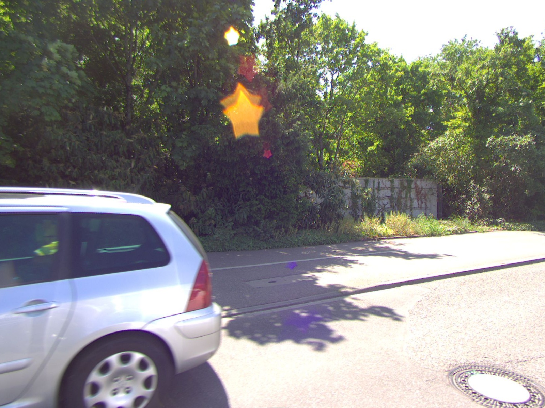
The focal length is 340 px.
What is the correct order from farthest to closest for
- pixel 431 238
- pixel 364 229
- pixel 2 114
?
pixel 364 229
pixel 431 238
pixel 2 114

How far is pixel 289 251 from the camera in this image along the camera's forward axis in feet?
26.6

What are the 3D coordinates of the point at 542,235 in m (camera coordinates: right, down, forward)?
(10.47, 1.17, 12.78)

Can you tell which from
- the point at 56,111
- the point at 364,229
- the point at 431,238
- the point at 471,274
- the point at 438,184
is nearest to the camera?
the point at 471,274

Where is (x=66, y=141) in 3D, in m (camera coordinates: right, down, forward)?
(-4.77, -1.38, 7.88)

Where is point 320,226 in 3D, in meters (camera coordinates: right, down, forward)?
(1.63, 0.75, 11.32)

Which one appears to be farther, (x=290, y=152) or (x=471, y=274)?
(x=290, y=152)

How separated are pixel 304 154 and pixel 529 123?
42.2 feet

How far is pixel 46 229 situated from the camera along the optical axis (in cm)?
322

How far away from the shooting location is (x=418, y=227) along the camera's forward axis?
1345 cm

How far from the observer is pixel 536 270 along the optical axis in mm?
7005

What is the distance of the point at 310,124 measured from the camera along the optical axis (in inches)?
391

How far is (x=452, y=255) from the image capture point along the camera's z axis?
7.91 m

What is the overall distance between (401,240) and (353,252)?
3.32 meters

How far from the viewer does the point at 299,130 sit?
394 inches

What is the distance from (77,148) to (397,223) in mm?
11149

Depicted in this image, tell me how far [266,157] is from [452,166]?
16.4 m

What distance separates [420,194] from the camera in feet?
66.8

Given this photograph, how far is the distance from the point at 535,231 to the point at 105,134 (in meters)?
17.0

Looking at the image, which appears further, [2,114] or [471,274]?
[2,114]

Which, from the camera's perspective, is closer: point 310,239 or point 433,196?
point 310,239

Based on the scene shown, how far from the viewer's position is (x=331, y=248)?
8697 mm

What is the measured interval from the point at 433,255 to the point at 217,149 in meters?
6.95
